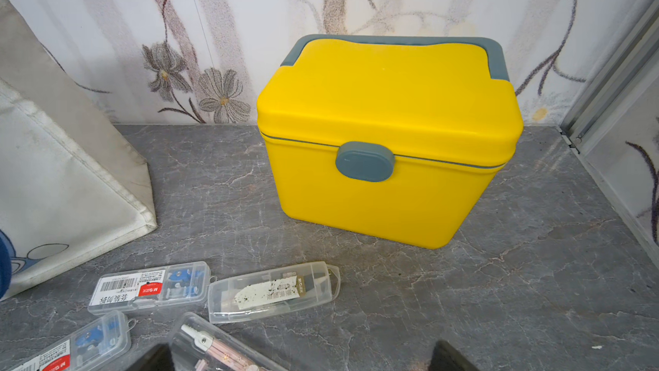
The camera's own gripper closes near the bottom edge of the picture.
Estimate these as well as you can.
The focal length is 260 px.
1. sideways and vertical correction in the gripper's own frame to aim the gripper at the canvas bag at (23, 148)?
Go 242mm to the left and 34mm up.
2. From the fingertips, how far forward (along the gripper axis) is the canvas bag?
163mm ahead.
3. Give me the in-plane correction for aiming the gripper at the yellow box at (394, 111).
I'd say 76mm to the right and 63mm up.
